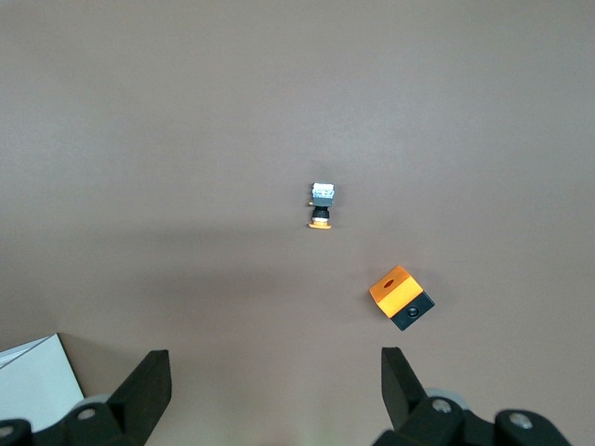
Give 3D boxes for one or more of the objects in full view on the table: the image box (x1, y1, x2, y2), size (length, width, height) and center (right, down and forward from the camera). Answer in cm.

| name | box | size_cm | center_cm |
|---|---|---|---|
| orange and black block | [369, 266, 435, 331] | [7.5, 7.1, 7.6] | [17.3, 12.2, 61.3] |
| small toy figure | [309, 183, 335, 230] | [7.5, 3.6, 2.7] | [4.0, -3.0, 61.9] |

